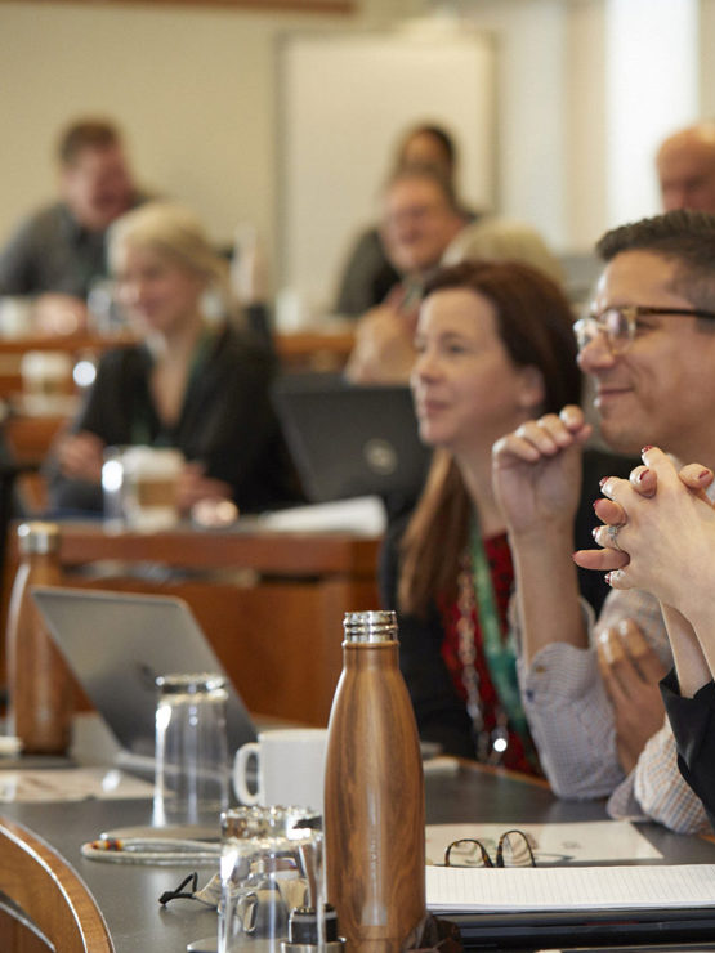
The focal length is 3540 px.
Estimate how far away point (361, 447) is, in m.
6.621
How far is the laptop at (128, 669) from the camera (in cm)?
373.6
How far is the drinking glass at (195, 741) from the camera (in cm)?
333.4
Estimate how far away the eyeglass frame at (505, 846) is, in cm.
272.9
